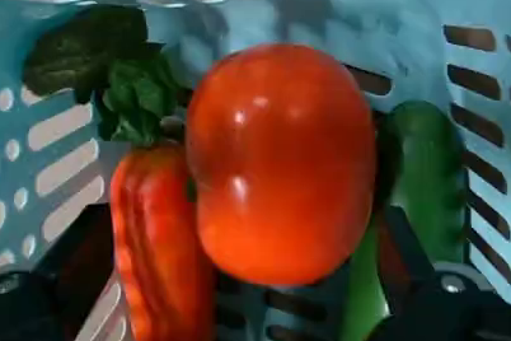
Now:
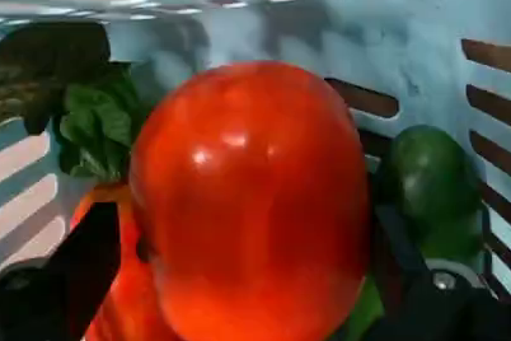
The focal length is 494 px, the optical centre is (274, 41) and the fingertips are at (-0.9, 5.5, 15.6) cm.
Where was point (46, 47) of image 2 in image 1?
[97, 29]
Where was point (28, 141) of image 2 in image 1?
[77, 110]
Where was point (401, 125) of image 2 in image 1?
[393, 101]
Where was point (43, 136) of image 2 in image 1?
[88, 107]
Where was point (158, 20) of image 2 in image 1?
[186, 9]
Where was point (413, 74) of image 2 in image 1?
[403, 57]
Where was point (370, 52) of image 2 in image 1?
[366, 39]
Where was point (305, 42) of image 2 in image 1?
[311, 29]
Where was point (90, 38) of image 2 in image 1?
[133, 22]
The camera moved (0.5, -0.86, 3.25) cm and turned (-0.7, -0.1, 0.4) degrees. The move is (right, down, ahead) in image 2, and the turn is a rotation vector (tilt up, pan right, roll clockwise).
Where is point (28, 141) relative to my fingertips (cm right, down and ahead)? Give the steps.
In image 1: (77, 110)
Lens distortion: small
Without the rotation = (77, 110) rotated by (0.7, 0.1, -0.4) degrees = (79, 105)
Disparity in x = 79 - 28 = 51 px
Pixels from centre = 79 - 274 = -195 px
Depth = (focal length × move right - pixels from centre × move ahead) / disparity = (494 × 0.5 - (-195) × 3.25) / 51 = (247 - (-633.75)) / 51 = 880.75 / 51 = 17.3 cm
Right of the camera = (x - centre x) × depth / focal length = (28 - 274) × 17.3 / 494 = -8.6 cm
Down from the camera = (y - centre y) × depth / focal length = (141 - 41) × 17.3 / 494 = 3.5 cm
Offset = (right, down, depth) - fingertips = (-8.6, 3.5, 17.3) - (-0.9, 5.5, 15.6) = (-7.7, -2.0, 1.7) cm
Would closing now pinch that exact spot? no
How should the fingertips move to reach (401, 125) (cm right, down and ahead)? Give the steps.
In image 1: (393, 101)
Lens distortion: small
Without the rotation = (393, 101) rotated by (0.7, 0.1, -0.4) degrees = (394, 94)
Disparity in y = 94 - 125 = -31 px
Pixels from centre = 94 - 41 = 53 px
Depth = (focal length × move down - pixels from centre × move ahead) / disparity = (494 × (-0.86) - 53 × 3.25) / (-31) = (-424.84 - 172.25) / (-31) = -597.09 / (-31) = 19.3 cm
Right of the camera = (x - centre x) × depth / focal length = (401 - 274) × 19.3 / 494 = 5.0 cm
Down from the camera = (y - centre y) × depth / focal length = (125 - 41) × 19.3 / 494 = 3.3 cm
Offset = (right, down, depth) - fingertips = (5.0, 3.3, 19.3) - (-0.9, 5.5, 15.6) = (5.9, -2.2, 3.7) cm
Would closing now pinch that exact spot? no
